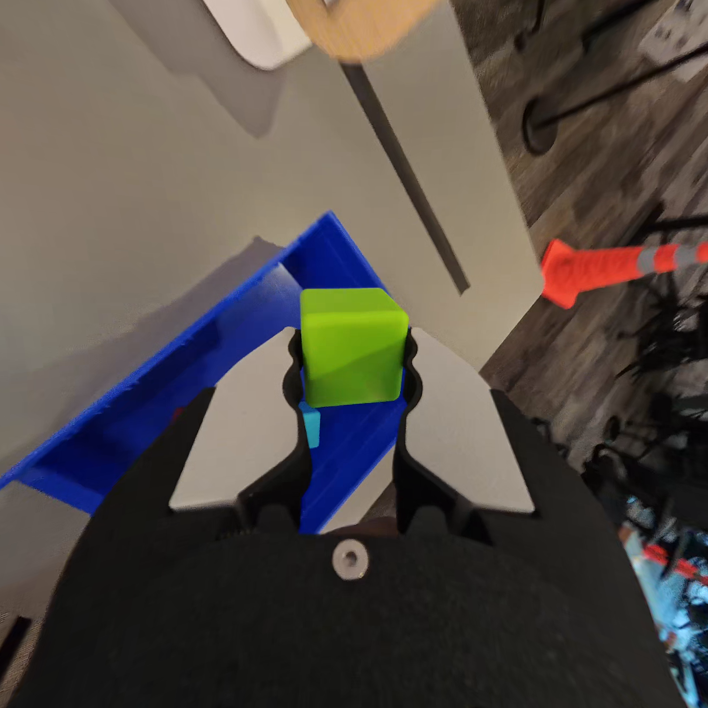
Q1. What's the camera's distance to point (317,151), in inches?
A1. 12.4 inches.

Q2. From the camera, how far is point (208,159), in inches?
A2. 10.6 inches.

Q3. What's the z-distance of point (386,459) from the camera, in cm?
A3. 44.0 centimetres.

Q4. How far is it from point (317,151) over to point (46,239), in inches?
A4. 9.8 inches.

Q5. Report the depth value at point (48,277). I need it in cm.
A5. 23.4 centimetres.

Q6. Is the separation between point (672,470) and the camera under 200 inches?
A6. Yep.

